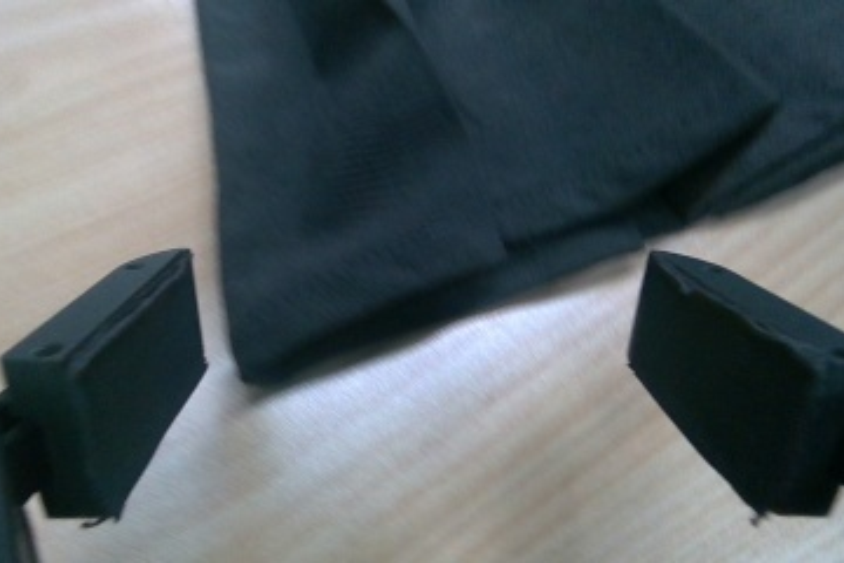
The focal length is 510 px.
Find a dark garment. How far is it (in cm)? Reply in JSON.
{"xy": [465, 141], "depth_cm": 13.3}
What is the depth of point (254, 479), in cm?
11.3
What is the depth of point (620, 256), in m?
0.137
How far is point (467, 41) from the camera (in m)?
0.163
